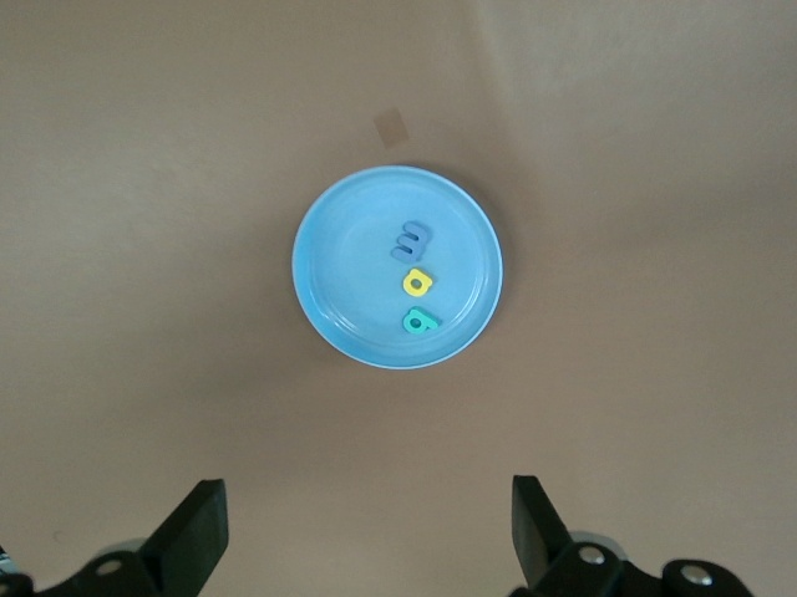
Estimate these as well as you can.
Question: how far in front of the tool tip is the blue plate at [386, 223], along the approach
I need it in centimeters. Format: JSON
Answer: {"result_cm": 30.7}

